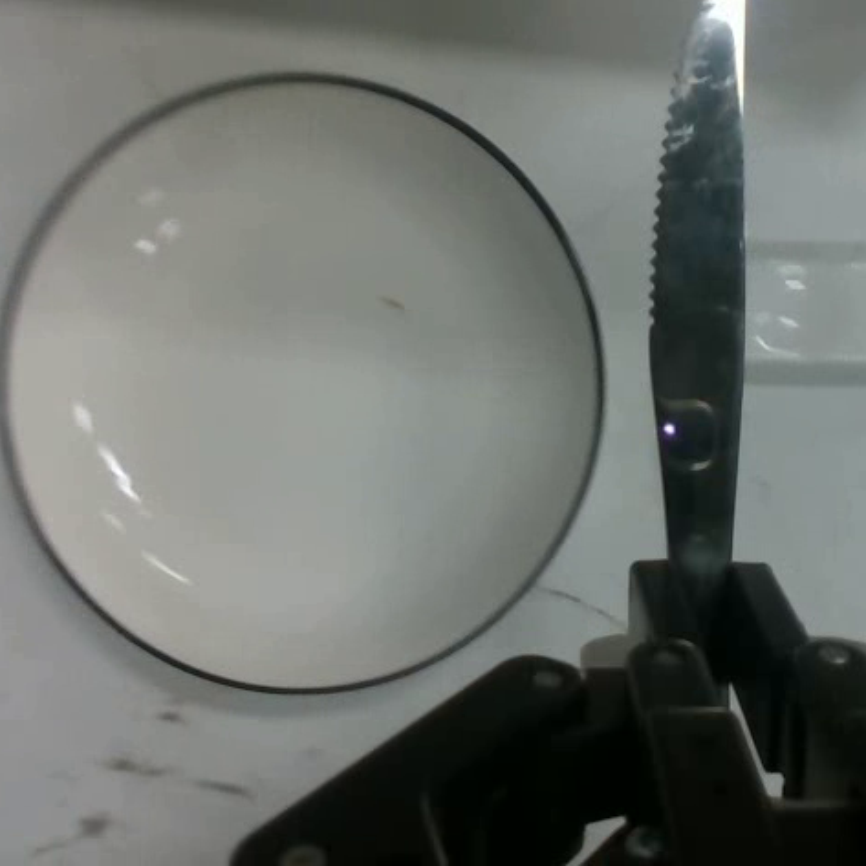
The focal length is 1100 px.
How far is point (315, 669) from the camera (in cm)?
33.5
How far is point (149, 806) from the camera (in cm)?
34.7
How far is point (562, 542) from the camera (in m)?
0.320
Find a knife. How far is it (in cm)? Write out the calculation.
Pixel: (698, 253)
Edge pixels: (652, 296), (744, 296)
Apparent size = 744 - 652 = 92 px
True size ≈ 1.4 cm
Distance = focal length * true size / apparent size = 1100 * 1.4 / 92 = 16.7 cm
